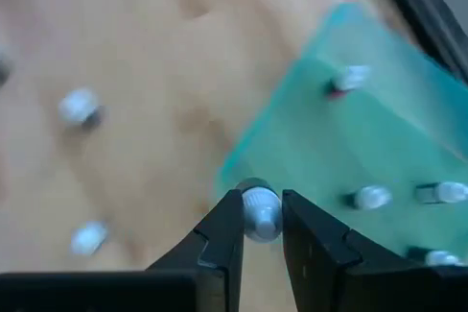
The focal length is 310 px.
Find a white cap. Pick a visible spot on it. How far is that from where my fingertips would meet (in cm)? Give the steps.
Where the fingertips would meet: pixel (268, 206), depth ≈ 10.9 cm
White cap: pixel (262, 216), depth ≈ 10.5 cm
Ahead = object depth - fingertip depth = 10.5 - 10.9 = -0.4 cm
Right of the fingertips ≈ -0.3 cm
Down from the fingertips ≈ 0.3 cm
Straight-line distance = √(ahead² + right² + down²) = √((-0.4)² + (-0.3)² + 0.3²) = 0.6 cm
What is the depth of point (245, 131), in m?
0.280
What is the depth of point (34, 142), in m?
0.248
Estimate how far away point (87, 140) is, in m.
0.256
